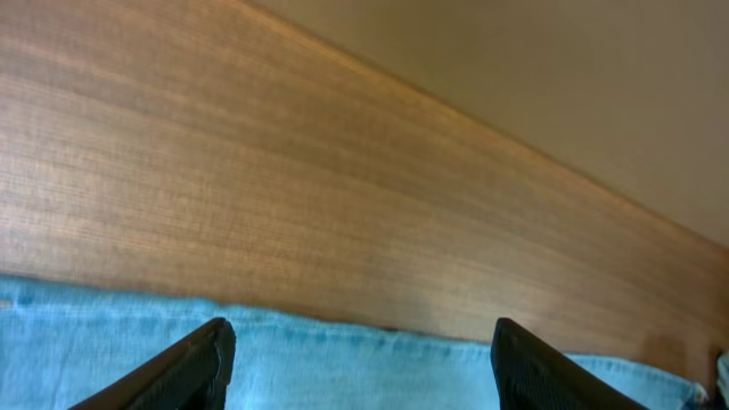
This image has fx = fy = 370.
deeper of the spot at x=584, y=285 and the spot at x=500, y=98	the spot at x=584, y=285
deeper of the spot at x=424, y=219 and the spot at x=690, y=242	the spot at x=690, y=242
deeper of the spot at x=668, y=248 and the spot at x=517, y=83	the spot at x=668, y=248
